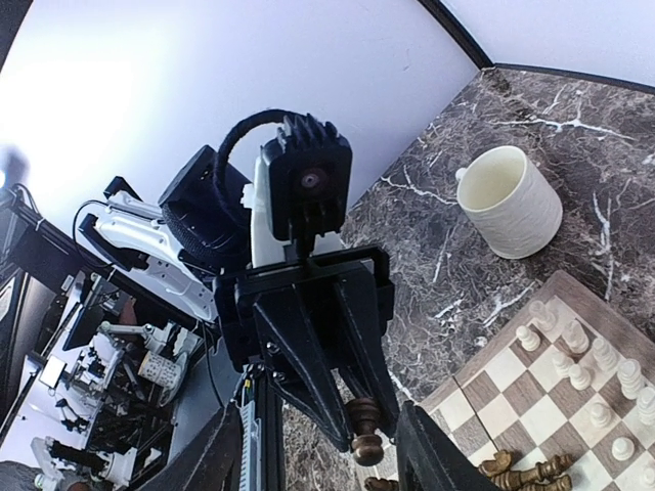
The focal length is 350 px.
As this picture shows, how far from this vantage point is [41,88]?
595mm

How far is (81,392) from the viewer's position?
2638 millimetres

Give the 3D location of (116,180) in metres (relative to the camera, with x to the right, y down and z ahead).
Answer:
(-0.271, -0.088, 0.412)

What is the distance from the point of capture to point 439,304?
0.41 m

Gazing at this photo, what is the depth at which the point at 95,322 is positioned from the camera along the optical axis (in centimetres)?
103.0

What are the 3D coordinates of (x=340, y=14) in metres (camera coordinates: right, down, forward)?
(0.047, -0.489, 0.631)

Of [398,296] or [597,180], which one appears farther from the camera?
[398,296]

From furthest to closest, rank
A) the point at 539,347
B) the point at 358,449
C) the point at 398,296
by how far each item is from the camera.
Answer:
1. the point at 398,296
2. the point at 539,347
3. the point at 358,449

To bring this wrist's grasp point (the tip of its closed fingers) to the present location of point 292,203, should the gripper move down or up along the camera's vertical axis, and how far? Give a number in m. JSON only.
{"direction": "up", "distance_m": 0.070}

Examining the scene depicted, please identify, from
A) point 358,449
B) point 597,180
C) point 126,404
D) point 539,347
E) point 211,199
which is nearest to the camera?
point 358,449

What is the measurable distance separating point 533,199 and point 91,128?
0.86m

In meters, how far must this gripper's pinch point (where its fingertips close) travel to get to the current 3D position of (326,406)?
0.04

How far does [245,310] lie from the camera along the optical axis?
0.554 ft

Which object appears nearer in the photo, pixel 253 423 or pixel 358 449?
pixel 358 449

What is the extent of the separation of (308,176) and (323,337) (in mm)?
83

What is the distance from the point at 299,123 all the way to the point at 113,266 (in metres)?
0.90

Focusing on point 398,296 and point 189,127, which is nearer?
point 398,296

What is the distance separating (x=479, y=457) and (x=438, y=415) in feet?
0.21

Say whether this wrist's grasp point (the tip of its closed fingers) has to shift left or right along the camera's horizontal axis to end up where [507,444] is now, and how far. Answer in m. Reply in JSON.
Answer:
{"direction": "right", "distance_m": 0.149}

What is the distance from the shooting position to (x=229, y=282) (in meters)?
0.18

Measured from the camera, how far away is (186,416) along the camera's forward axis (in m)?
0.82

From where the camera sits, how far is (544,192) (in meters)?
0.30

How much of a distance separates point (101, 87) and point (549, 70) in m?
0.90

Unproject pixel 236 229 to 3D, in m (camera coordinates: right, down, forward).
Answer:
(-0.055, -0.011, 0.235)

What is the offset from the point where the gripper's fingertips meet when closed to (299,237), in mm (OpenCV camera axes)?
(-9, -56, 67)

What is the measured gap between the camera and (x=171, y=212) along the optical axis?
0.23m

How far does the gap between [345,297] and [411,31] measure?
2.394 ft
